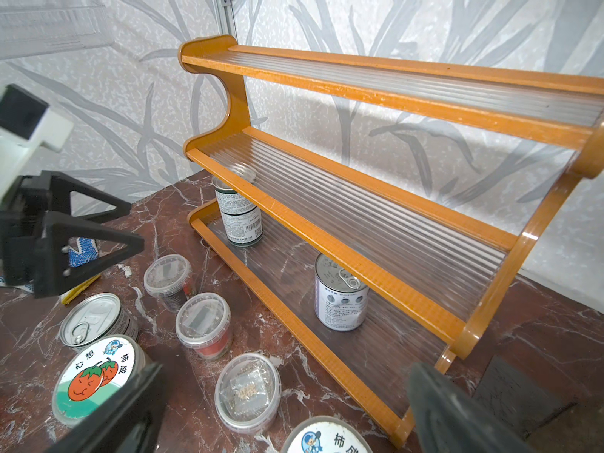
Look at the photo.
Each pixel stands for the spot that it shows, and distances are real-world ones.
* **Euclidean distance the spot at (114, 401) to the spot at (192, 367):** 31.7 cm
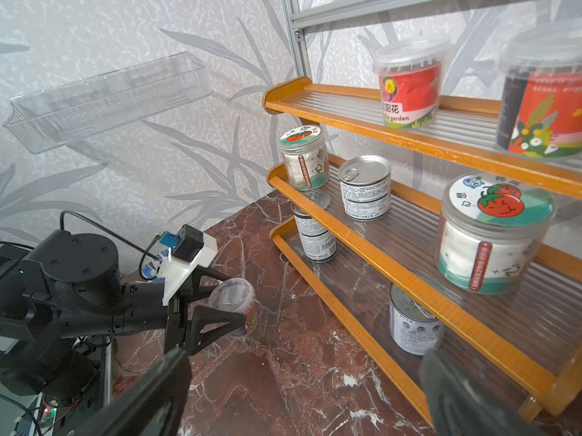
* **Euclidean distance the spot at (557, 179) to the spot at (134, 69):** 74.7 cm
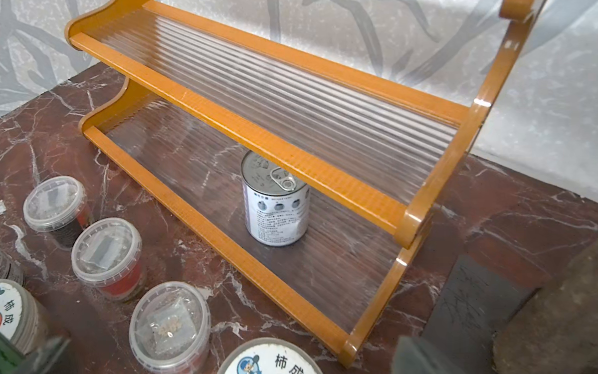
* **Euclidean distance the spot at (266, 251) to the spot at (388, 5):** 36.7 cm
